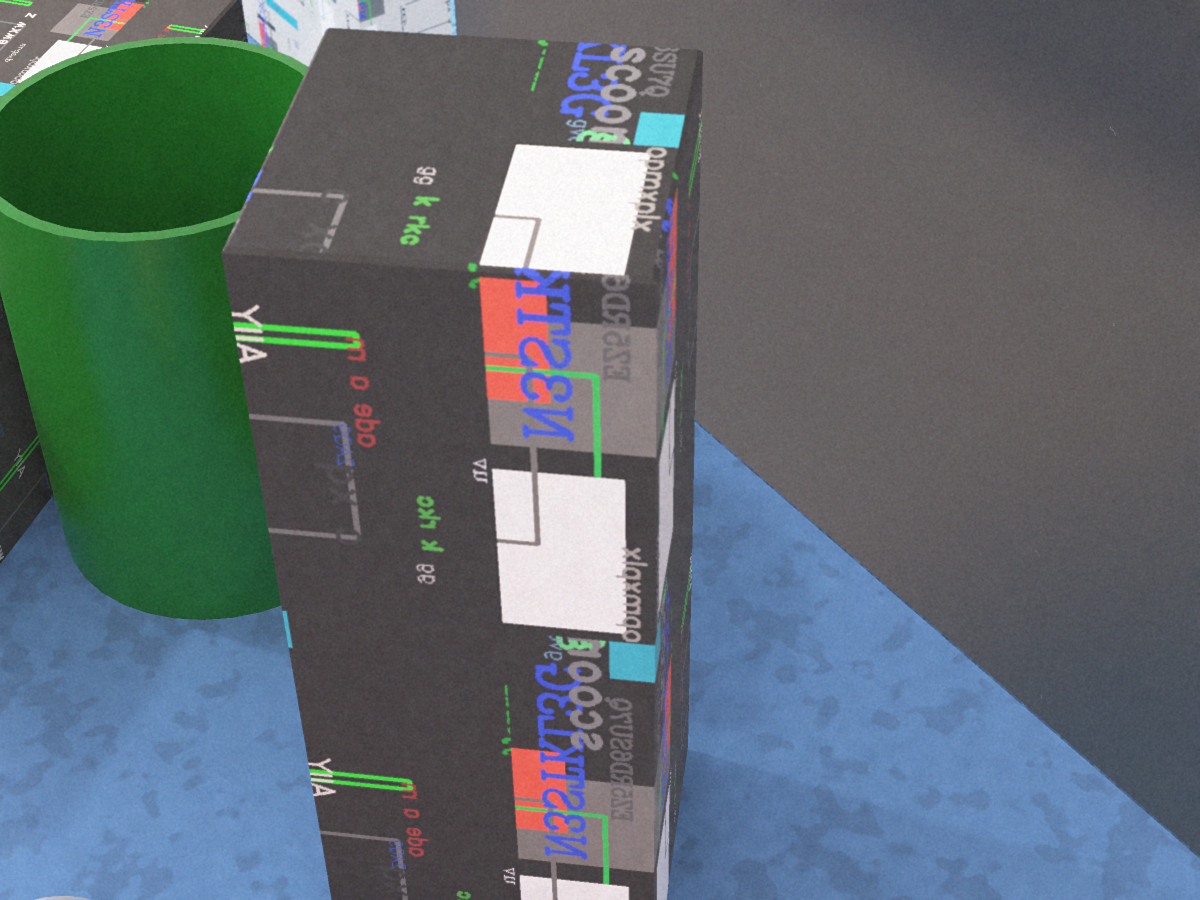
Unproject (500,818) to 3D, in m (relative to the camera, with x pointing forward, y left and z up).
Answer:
(0.392, 0.019, -0.070)

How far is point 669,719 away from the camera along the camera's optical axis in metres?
0.404

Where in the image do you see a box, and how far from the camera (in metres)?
(481, 453), 0.329 metres

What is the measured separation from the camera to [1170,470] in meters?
0.571

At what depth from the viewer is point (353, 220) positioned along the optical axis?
0.313 meters

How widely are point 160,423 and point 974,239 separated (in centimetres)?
25.8

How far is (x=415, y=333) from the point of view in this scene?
314mm

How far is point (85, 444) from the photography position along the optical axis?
47.4 centimetres

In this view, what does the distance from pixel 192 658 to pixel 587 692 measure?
16.4 centimetres

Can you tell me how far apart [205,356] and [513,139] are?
14.6 centimetres

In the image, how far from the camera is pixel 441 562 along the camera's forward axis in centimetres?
34.7

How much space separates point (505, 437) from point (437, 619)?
0.151 feet

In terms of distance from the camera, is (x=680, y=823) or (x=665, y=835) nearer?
(x=665, y=835)

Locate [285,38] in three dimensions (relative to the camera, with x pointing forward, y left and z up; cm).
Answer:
(225.7, 34.6, 45.3)

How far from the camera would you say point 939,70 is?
0.584 meters

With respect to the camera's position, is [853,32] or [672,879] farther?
[853,32]

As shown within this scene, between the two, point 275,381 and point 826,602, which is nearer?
point 275,381

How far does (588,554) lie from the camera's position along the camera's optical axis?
13.41 inches
